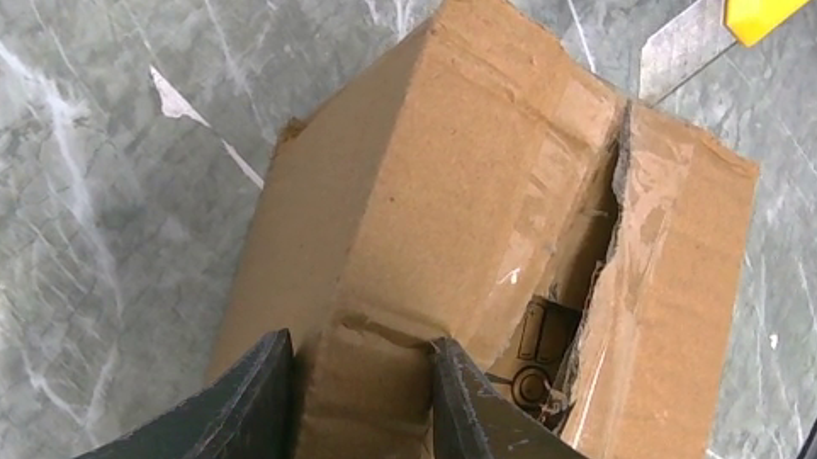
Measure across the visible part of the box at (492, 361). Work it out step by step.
Real span: about 15.8 cm
Edge pixels: (235, 284), (709, 426)
Apparent span = sqrt((709 - 235)^2 + (426 - 284)^2) = 495 px
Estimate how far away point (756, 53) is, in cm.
41.7
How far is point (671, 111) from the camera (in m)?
0.379
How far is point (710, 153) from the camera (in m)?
0.179
